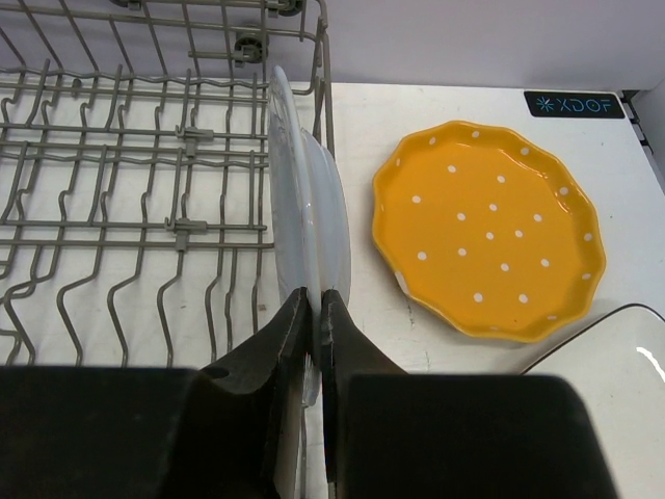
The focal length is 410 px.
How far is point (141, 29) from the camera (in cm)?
32.1
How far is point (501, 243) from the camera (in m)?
0.335
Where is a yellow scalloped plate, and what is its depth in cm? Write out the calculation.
Location: (485, 231)
Edges: (386, 162), (592, 300)
Apparent size = √((592 - 386)² + (300 - 162)²) = 248 px
Real size ≈ 19.2 cm
Depth = focal length · real size / apparent size = 410 · 19.2 / 248 = 31.7 cm
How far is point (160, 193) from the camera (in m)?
0.319
